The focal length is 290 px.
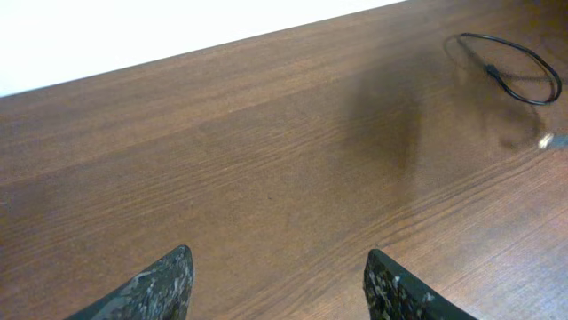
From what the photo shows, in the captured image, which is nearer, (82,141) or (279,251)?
(279,251)

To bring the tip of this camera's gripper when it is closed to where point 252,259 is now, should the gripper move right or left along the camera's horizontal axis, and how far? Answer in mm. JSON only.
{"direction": "left", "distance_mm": 37}

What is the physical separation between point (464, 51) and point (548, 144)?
231 mm

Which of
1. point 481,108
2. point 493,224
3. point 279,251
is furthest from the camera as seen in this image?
point 481,108

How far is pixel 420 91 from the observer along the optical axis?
1.659 feet

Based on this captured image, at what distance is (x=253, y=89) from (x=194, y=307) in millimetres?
317

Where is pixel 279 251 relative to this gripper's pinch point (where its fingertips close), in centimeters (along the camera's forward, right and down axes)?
(25.1, -0.6, 7.4)

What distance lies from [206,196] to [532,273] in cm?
42.9

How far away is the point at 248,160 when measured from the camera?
0.401m

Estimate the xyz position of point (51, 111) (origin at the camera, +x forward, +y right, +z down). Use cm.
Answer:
(40.4, -33.0, -7.0)

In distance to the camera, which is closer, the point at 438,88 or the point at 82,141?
the point at 82,141

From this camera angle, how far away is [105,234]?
1.095 ft

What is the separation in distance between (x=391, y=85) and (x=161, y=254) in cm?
44.3

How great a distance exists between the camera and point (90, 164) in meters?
0.373

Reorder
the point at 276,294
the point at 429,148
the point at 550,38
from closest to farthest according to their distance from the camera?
the point at 276,294, the point at 429,148, the point at 550,38

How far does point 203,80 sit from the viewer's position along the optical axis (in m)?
0.462

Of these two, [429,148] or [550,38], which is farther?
[550,38]

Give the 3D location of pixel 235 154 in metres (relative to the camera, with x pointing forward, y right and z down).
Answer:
(0.404, -0.069, -0.009)

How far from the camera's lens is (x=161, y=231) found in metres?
0.342

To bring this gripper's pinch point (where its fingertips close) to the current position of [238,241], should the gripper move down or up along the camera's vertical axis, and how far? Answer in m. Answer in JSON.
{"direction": "down", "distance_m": 0.063}

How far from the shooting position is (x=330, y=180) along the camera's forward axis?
1.311 feet

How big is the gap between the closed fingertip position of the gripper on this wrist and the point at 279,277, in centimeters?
25.7

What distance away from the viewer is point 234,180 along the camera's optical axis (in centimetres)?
38.5

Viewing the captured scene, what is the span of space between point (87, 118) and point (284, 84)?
0.970 feet

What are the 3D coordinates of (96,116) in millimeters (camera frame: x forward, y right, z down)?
(409, -270, -64)

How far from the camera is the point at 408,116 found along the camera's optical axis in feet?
1.550

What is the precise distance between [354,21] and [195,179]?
1.468 ft
